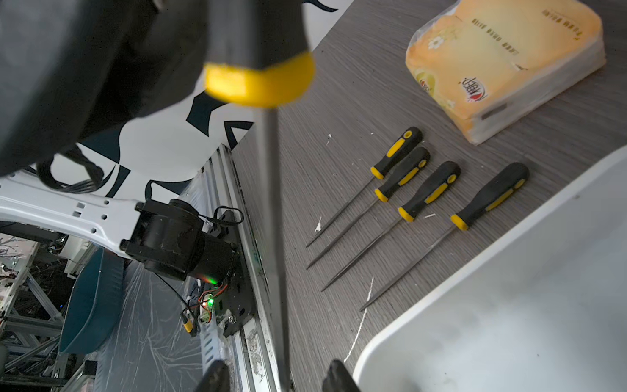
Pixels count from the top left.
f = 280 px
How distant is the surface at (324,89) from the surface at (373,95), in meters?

0.112 meters

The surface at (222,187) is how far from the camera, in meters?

0.545 meters

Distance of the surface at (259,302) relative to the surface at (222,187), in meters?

0.261 meters

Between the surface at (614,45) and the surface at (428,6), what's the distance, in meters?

0.209 meters

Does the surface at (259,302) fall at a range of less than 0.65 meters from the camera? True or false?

true

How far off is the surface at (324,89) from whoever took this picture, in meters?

0.479 meters

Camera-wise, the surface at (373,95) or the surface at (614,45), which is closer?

the surface at (614,45)

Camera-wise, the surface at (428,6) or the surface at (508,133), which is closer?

the surface at (508,133)

